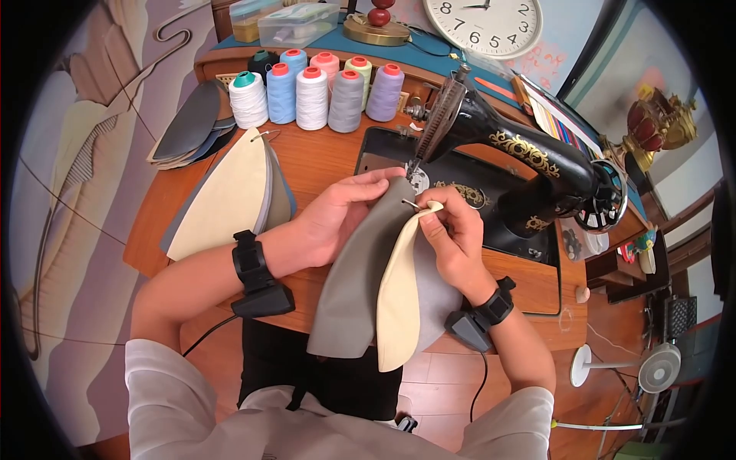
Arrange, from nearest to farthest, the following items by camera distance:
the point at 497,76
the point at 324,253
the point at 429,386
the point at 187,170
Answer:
the point at 324,253 < the point at 187,170 < the point at 497,76 < the point at 429,386

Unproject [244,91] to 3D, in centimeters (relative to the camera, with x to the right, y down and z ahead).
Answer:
(-19.1, -22.7, 26.6)

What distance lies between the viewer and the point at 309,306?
26.9cm

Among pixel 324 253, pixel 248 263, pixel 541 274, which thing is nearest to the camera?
pixel 248 263

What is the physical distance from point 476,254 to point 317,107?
30.5 centimetres

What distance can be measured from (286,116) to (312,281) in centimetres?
27.4

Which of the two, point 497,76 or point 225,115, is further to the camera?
point 497,76

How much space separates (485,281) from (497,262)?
117 millimetres

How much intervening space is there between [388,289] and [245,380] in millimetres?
471

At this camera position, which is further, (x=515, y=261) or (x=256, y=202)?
(x=515, y=261)

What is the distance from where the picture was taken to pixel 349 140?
366 mm

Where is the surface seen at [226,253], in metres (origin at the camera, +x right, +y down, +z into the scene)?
(-0.150, 0.013, 0.214)

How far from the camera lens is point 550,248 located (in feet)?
1.313

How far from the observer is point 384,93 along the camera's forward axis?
0.334 m

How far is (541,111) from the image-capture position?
0.348 meters

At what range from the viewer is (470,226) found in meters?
0.217

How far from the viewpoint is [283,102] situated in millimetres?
315

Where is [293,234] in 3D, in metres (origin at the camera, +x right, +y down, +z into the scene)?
(-0.077, -0.006, 0.228)

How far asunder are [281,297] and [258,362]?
34.1cm

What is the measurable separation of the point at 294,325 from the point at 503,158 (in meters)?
0.489

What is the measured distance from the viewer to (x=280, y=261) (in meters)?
0.233

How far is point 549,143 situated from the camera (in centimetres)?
21.2

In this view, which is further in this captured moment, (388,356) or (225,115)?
(225,115)
